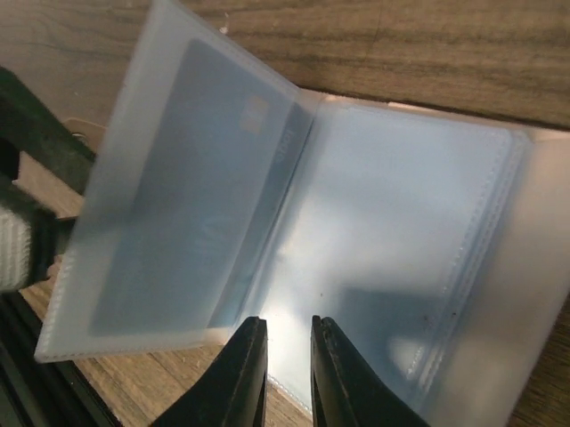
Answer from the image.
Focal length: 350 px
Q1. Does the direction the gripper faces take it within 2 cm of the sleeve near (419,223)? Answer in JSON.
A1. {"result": false}

